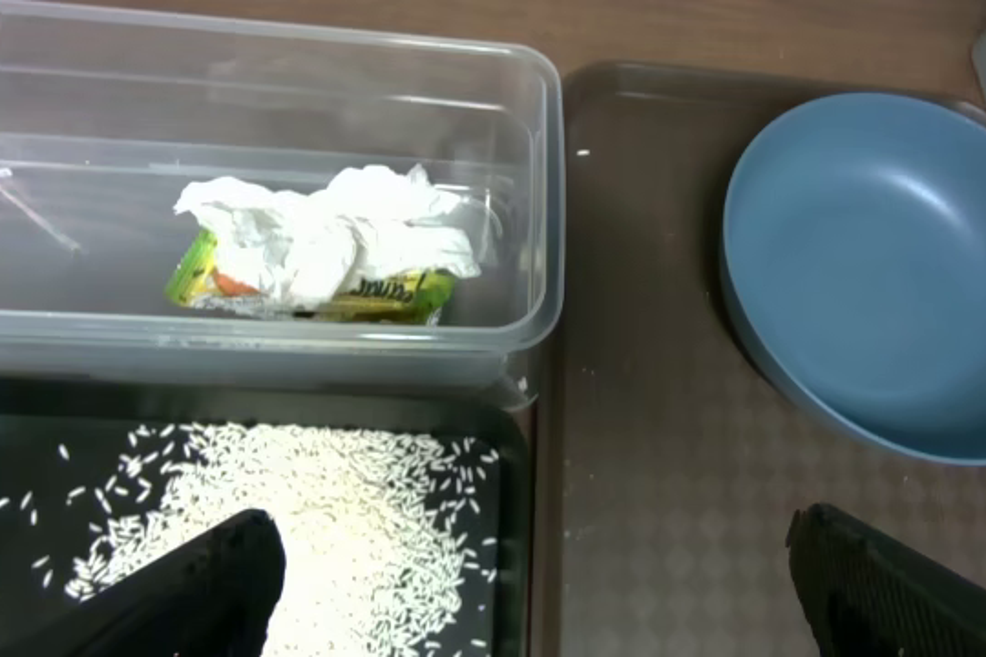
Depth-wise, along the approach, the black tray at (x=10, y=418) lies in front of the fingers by 15.2cm.
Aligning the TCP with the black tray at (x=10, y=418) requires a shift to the left.
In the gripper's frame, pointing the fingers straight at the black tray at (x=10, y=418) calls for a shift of 23.9cm left and 8.3cm down.
